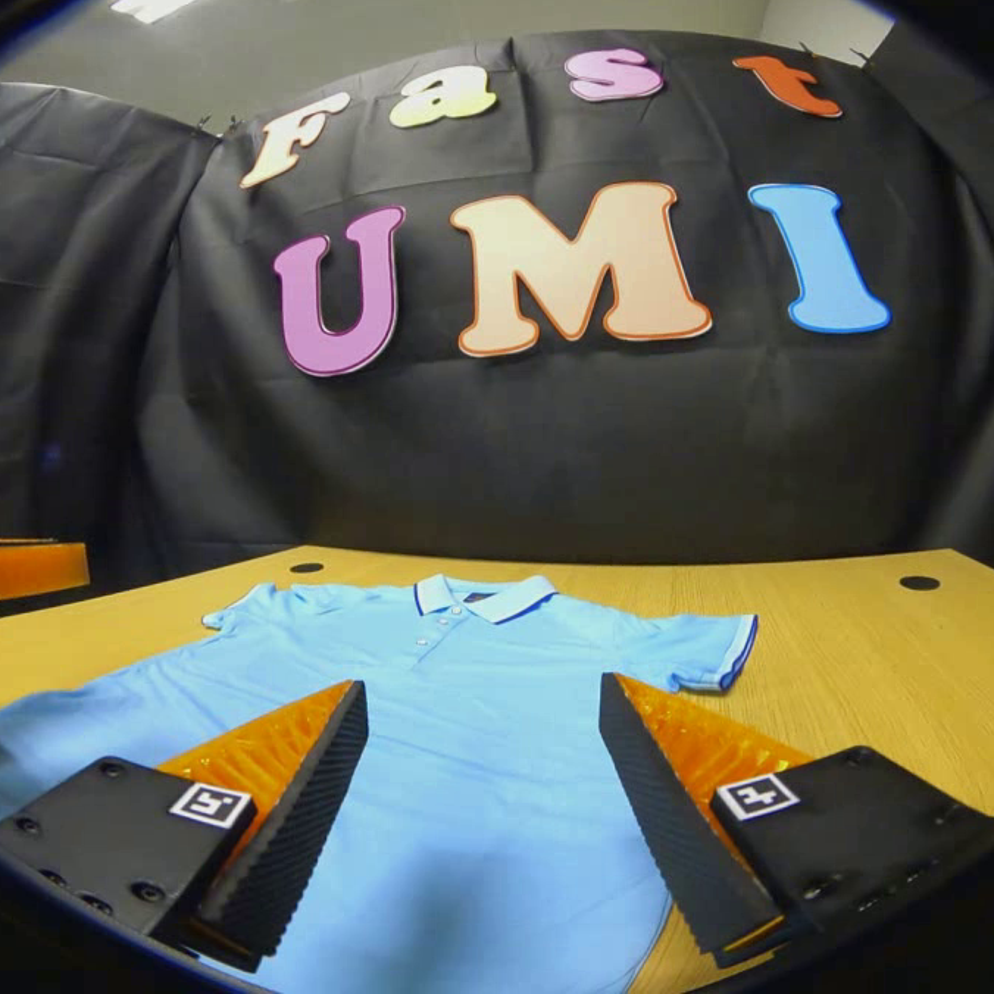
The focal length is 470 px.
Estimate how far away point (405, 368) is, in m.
0.70
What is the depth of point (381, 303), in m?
0.69
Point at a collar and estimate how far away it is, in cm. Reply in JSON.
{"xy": [513, 599], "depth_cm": 47.4}
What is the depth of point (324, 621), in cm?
45.2
